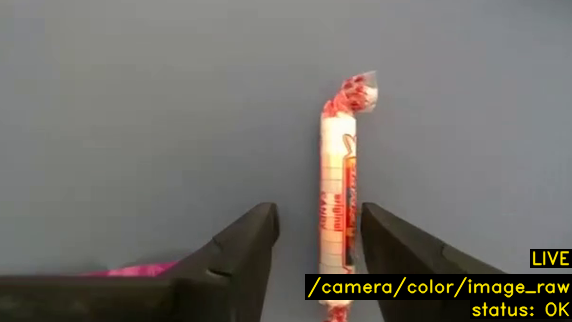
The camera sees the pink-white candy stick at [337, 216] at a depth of 0.092m.
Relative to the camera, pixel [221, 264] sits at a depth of 0.063m.
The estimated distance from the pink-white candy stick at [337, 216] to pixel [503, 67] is 0.086m.
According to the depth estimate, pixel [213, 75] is 0.100m from the camera.
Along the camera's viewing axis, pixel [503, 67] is 0.113m out.
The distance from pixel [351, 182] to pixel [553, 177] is 0.087m.
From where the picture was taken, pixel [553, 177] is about 0.117m away.
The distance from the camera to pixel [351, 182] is 0.093m.
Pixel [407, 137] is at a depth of 0.109m.
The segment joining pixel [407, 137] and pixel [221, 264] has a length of 0.079m.
